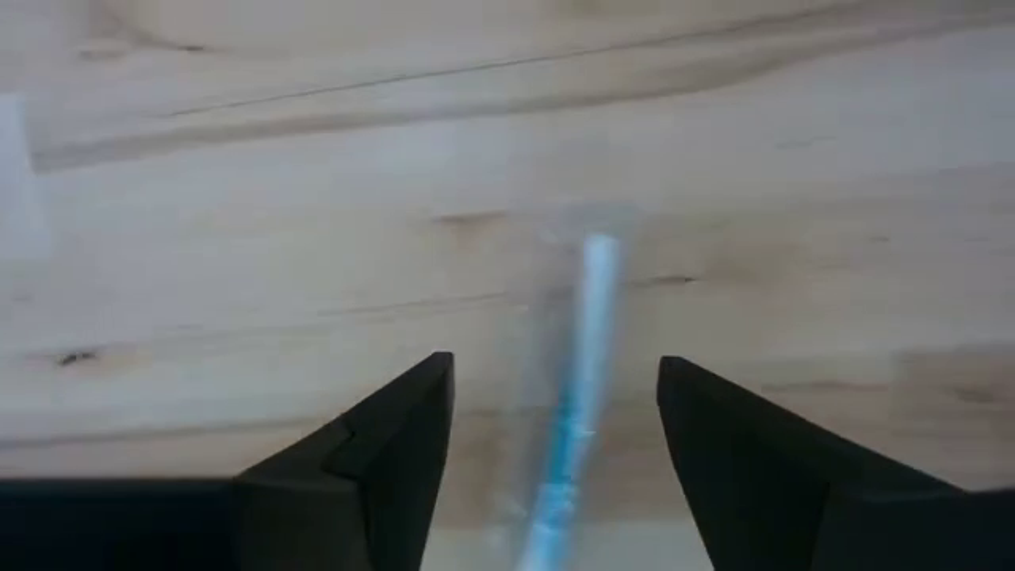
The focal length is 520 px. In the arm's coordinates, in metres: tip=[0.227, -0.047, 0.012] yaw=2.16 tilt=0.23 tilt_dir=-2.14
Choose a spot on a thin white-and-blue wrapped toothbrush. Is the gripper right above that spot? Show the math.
Thin white-and-blue wrapped toothbrush: at (574, 368)
Going straight down, the gripper lands at: (559, 342)
Error right in the image ≈ 0.004 m
Error up in the image ≈ -0.008 m
Image right, in the arm's axes = (cos(yaw), sin(yaw)) = (cos(2.16), sin(2.16)) = (-0.556, 0.831)
Image up, in the arm's axes = (-sin(yaw), cos(yaw)) = (-0.831, -0.556)
Move = error right · image right + error up · image up = 0.004 · (-0.556, 0.831) + (-0.008) · (-0.831, -0.556) = (0.004, 0.008) m
New position = tip + move = (0.227, -0.047) + (0.004, 0.008) = (0.231, -0.039) m
Length of the move = √(0.004² + 0.008²) = 0.009 m
Lined up (within 0.02 m)? 0.009 < 0.02, so yes
